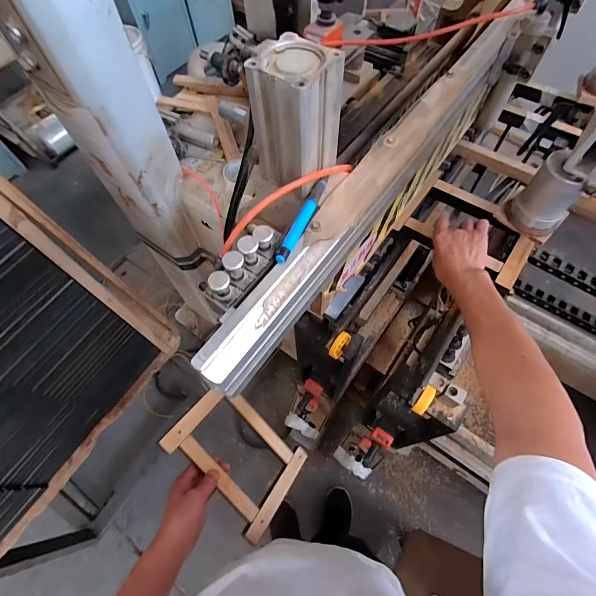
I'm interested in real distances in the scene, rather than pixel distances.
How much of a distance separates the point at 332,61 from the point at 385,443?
2.768ft

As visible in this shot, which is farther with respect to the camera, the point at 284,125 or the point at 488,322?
the point at 488,322

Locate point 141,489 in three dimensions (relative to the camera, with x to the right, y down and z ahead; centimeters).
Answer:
(-63.3, 77.2, 137.5)

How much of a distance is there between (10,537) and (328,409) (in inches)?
32.28

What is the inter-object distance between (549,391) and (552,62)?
882mm

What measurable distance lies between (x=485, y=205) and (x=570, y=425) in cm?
43.3

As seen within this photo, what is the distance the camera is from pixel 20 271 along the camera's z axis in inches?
18.54

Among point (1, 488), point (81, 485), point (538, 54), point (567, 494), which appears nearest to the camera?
point (567, 494)

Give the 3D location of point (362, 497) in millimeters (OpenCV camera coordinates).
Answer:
(256, 797, 1363)

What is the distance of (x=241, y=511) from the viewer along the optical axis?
1.916 feet

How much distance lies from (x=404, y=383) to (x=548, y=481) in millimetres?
363

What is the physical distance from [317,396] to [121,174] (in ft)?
2.477

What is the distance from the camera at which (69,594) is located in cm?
130.7

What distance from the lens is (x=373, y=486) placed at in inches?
54.66

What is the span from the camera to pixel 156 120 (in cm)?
75.6

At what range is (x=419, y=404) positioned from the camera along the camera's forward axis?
0.530 metres

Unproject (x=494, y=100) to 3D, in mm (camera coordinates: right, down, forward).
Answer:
(387, -390, 672)

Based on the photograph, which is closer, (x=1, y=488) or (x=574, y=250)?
(x=1, y=488)

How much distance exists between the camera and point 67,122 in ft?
2.504

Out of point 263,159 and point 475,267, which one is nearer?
point 263,159

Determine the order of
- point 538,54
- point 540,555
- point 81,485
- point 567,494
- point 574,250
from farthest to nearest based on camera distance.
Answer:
1. point 574,250
2. point 81,485
3. point 538,54
4. point 567,494
5. point 540,555

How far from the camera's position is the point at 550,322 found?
1340 mm

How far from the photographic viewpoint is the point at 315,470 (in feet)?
4.680
